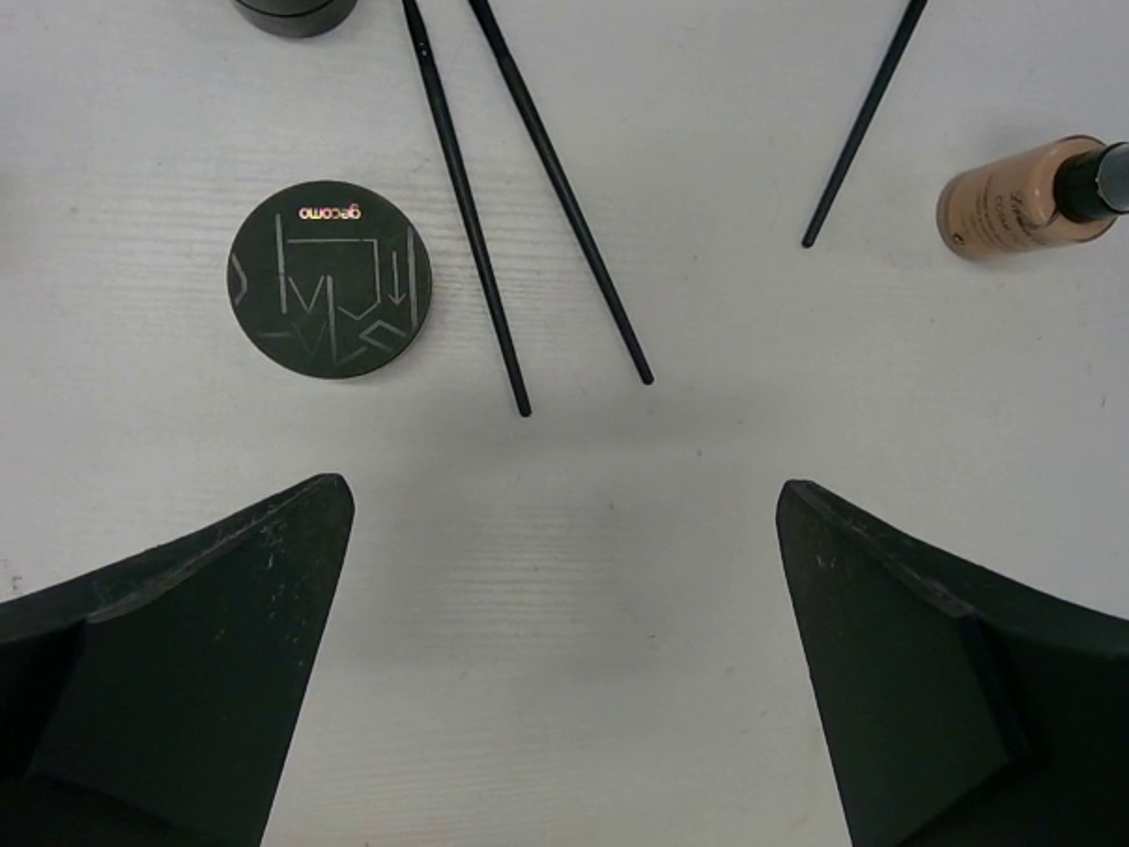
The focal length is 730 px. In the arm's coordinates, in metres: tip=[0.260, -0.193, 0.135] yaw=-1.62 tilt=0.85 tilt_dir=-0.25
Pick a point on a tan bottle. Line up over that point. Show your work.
Tan bottle: pixel (1019, 199)
Where the gripper would land: (505, 440)
Gap right in the picture ≈ 0.172 m
Gap up in the picture ≈ 0.084 m
Picture right, in the arm's axes = (cos(yaw), sin(yaw)) = (cos(-1.62), sin(-1.62)) = (-0.049, -0.999)
Picture up, in the arm's axes = (-sin(yaw), cos(yaw)) = (0.999, -0.049)
Move = gap right * picture right + gap up * picture up = 0.172 * (-0.049, -0.999) + 0.084 * (0.999, -0.049) = (0.075, -0.176) m
New position = tip + move = (0.260, -0.193) + (0.075, -0.176) = (0.335, -0.369) m
Distance to move = sqrt(0.075^2 + (-0.176)^2) = 0.191 m
Lined up before moving (within 0.02 m)? 0.191 >= 0.02, so no
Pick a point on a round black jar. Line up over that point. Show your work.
Round black jar: pixel (331, 281)
Where the gripper would land: (505, 440)
Gap right in the picture ≈ -0.056 m
Gap up in the picture ≈ 0.052 m
Picture right, in the arm's axes = (cos(yaw), sin(yaw)) = (cos(-1.62), sin(-1.62)) = (-0.049, -0.999)
Picture up, in the arm's axes = (-sin(yaw), cos(yaw)) = (0.999, -0.049)
Move = gap right * picture right + gap up * picture up = -0.056 * (-0.049, -0.999) + 0.052 * (0.999, -0.049) = (0.055, 0.053) m
New position = tip + move = (0.260, -0.193) + (0.055, 0.053) = (0.315, -0.140) m
Distance to move = sqrt(0.055^2 + 0.053^2) = 0.076 m
Lined up before moving (within 0.02 m)? 0.076 >= 0.02, so no
